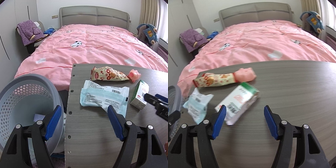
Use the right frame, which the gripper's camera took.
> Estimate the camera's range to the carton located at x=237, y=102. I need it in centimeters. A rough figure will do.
13
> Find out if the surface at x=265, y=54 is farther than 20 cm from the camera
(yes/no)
Yes.
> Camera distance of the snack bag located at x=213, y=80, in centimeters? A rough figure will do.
18
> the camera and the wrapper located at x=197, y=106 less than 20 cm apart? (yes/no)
Yes.
